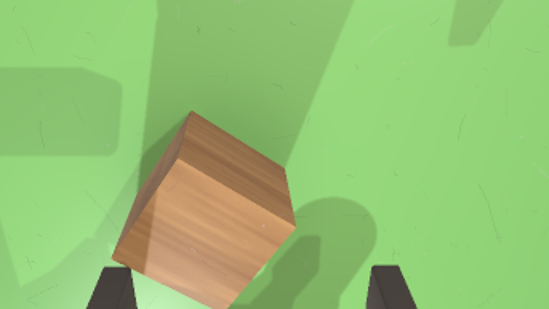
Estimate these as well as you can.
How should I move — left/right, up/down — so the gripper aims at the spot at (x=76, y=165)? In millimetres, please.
Approximately 76 mm to the left and 22 mm up.
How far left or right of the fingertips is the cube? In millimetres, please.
Something like 15 mm to the left.
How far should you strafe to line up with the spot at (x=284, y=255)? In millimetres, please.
Roughly 16 mm to the right.
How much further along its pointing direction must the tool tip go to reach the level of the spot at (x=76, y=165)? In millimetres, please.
54 mm in the pointing direction.
